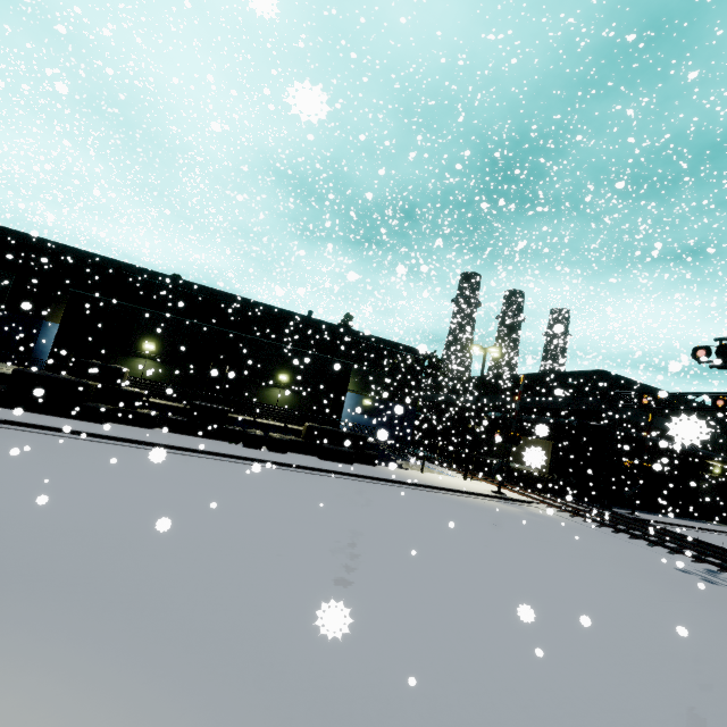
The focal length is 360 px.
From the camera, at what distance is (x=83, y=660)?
12.7 ft

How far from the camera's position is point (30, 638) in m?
4.02

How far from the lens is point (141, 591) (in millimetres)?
5332

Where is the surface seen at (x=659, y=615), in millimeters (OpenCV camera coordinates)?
(7110, 6046, 8734)

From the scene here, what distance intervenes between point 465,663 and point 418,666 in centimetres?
79

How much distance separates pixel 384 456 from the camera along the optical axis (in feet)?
80.2

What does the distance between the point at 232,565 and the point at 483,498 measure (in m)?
17.4

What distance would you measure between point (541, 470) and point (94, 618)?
29.9m

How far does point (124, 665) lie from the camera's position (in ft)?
12.9

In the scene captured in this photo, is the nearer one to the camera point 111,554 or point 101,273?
point 111,554

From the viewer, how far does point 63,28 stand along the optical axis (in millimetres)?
7449

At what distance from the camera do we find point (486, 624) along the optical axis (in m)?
6.51

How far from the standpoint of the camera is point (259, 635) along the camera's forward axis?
193 inches

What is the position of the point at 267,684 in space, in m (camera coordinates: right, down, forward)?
(-1.08, 3.61, 4.09)

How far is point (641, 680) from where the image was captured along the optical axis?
5.74m

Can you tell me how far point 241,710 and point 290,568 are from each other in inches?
135

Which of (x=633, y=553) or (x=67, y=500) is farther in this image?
(x=633, y=553)

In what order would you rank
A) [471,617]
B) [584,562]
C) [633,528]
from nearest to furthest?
[471,617] → [584,562] → [633,528]

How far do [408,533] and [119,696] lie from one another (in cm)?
865

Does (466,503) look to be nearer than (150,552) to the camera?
No

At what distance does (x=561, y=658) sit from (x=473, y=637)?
1.46m

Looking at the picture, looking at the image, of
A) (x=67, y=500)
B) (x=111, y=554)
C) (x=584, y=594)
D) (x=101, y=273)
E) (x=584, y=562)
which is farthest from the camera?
(x=101, y=273)

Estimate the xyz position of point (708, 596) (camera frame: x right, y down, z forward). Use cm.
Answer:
(1050, 711, 1107)
